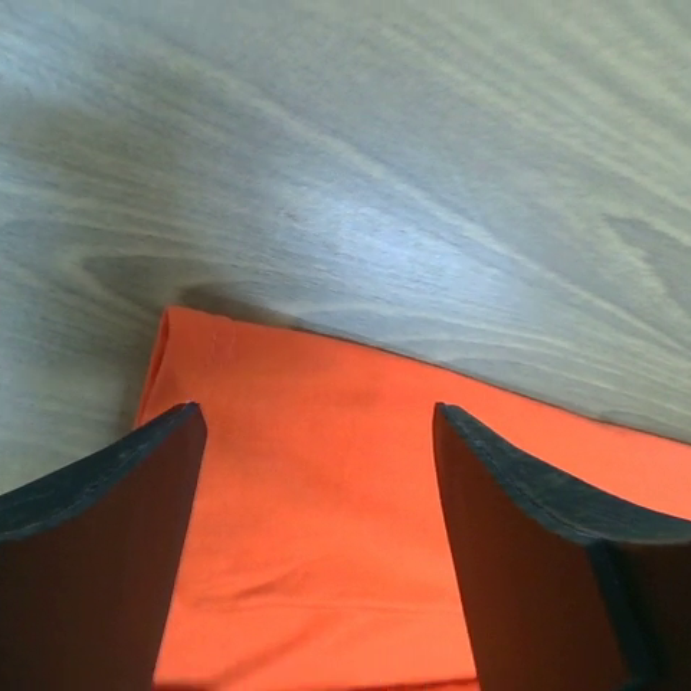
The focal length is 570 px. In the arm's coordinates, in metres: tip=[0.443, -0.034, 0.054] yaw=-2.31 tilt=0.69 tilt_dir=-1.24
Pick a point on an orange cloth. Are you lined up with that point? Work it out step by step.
Orange cloth: at (317, 583)
Going straight down, the gripper lands at: (280, 374)
Gap right in the image ≈ 0.012 m
Gap up in the image ≈ -0.088 m
Image right, in the arm's axes = (cos(yaw), sin(yaw)) = (cos(-2.31), sin(-2.31)) = (-0.674, -0.739)
Image up, in the arm's axes = (-sin(yaw), cos(yaw)) = (0.739, -0.674)
Move = gap right * image right + gap up * image up = 0.012 * (-0.674, -0.739) + (-0.088) * (0.739, -0.674) = (-0.073, 0.050) m
Target = tip + move = (0.443, -0.034) + (-0.073, 0.050) = (0.370, 0.016) m
Length of the move = sqrt((-0.073)^2 + 0.050^2) = 0.088 m
Lined up (within 0.02 m)? 0.088 >= 0.02, so no
